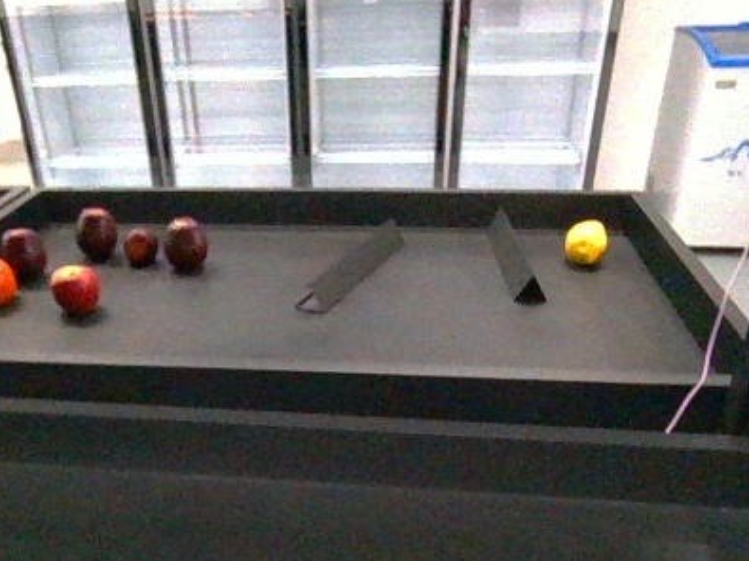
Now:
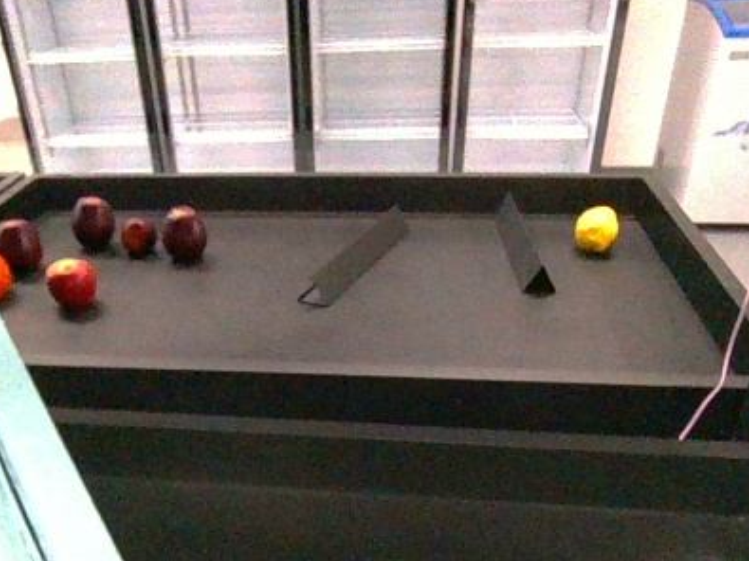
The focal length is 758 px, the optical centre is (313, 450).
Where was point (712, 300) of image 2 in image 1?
[696, 307]
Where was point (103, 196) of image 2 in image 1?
[106, 208]
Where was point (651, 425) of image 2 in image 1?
[638, 419]
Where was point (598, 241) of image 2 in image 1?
[587, 254]
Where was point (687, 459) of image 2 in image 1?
[672, 451]
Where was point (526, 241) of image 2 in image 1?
[517, 253]
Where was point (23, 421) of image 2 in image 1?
moved
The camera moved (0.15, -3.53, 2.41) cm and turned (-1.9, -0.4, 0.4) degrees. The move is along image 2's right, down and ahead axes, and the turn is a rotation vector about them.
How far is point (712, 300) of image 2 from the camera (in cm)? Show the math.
Match in image 1: (696, 307)
Lens distortion: small
Without the rotation = (696, 307) rotated by (1.9, 0.4, -0.4) degrees = (704, 278)
Disparity in y = 278 - 300 = -22 px
Pixels from centre = 278 - 450 = -172 px
Depth = (focal length · move down - pixels from centre · move ahead) / disparity = (758 · (-3.53) - (-172) · 2.41) / (-22) = (-2675.74 - (-414.52)) / (-22) = -2261.22 / (-22) = 102.8 cm
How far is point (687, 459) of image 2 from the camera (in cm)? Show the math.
Match in image 1: (672, 451)
Lens distortion: small
Without the rotation = (672, 451) rotated by (1.9, 0.4, -0.4) degrees = (679, 423)
Disparity in y = 423 - 459 = -36 px
Pixels from centre = 423 - 450 = -27 px
Depth = (focal length · move down - pixels from centre · move ahead) / disparity = (758 · (-3.53) - (-27) · 2.41) / (-36) = (-2675.74 - (-65.07)) / (-36) = -2610.67 / (-36) = 72.5 cm
